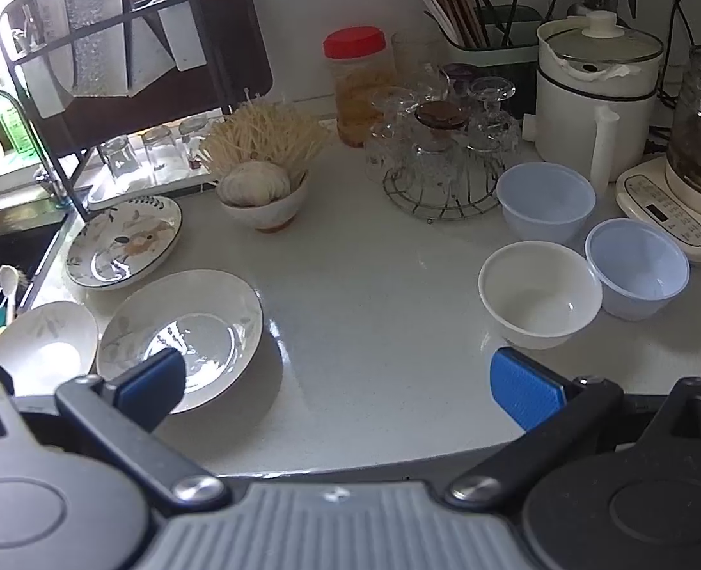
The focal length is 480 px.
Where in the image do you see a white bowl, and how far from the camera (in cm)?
540,294, 45.7 centimetres
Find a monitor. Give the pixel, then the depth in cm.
I can't find the monitor in this picture.
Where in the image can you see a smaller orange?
There isn't a smaller orange in this view.
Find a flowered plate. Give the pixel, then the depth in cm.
125,243, 60.9 centimetres
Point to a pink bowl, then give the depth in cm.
I can't find the pink bowl in this picture.
